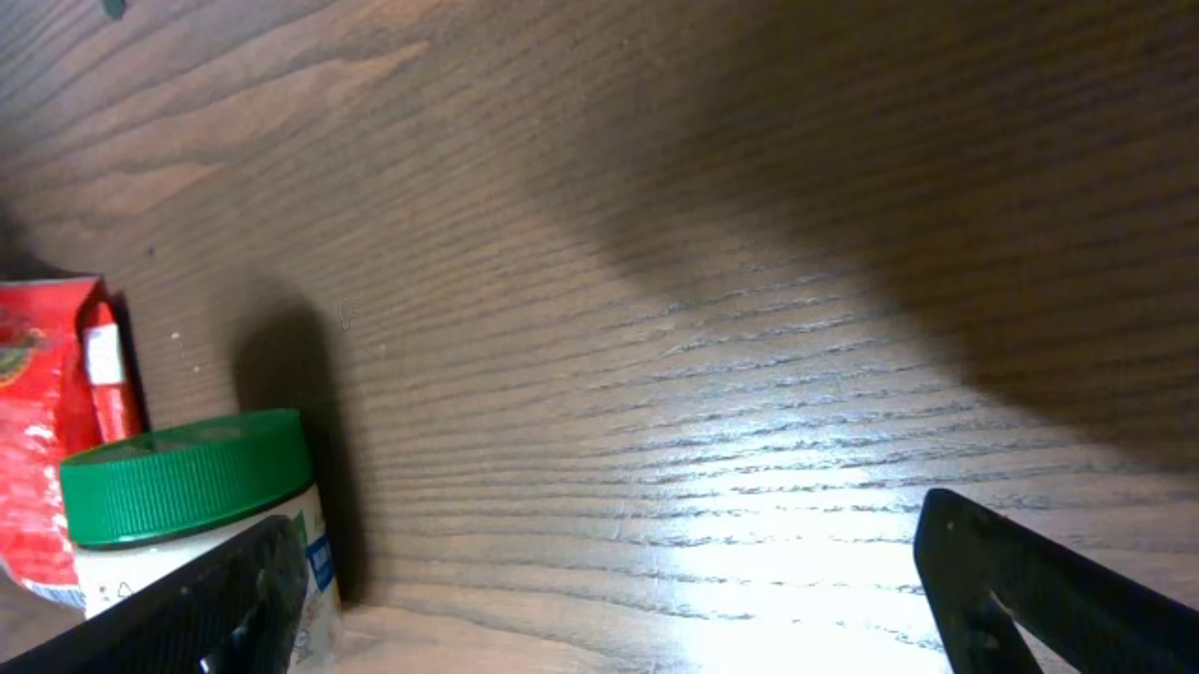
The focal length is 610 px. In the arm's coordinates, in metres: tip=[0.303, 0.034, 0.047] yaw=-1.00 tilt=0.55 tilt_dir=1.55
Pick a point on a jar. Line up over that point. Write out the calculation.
Jar: at (169, 489)
Where the gripper would land: (707, 448)
Error right in the image ≈ -0.137 m
Error up in the image ≈ -0.019 m
Image right, in the arm's axes = (cos(yaw), sin(yaw)) = (cos(-1.00), sin(-1.00)) = (0.540, -0.841)
Image up, in the arm's axes = (-sin(yaw), cos(yaw)) = (0.841, 0.540)
Move = error right × image right + error up × image up = -0.137 × (0.540, -0.841) + (-0.019) × (0.841, 0.540) = (-0.090, 0.105) m
Goal = tip + move = (0.303, 0.034) + (-0.090, 0.105) = (0.213, 0.139) m
Distance to move = √((-0.090)² + 0.105²) = 0.138 m
Already lined up (within 0.02 m)? 0.138 ≥ 0.02, so no
